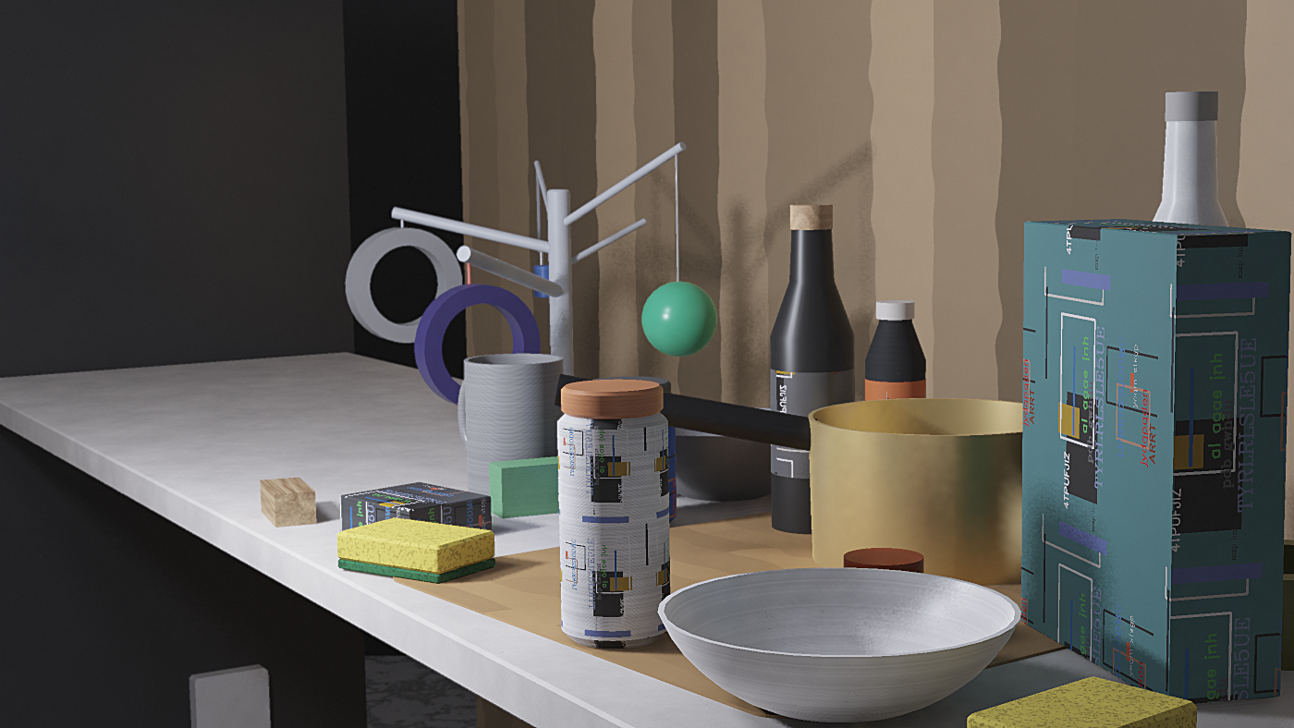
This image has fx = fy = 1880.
Which object, the box at 1157,450 or the sponge at 416,550, has more distance to the camera?
Options: the sponge | the box
-> the sponge
If you measured from the camera, how much farther would the block at 287,502 be than the bowl at 839,627?
Options: 55cm | 113cm | 39cm | 79cm
-> 39cm
Please identify which of the point at 833,661 and the point at 1023,591 is nearest the camera.
Options: the point at 833,661 | the point at 1023,591
-> the point at 833,661
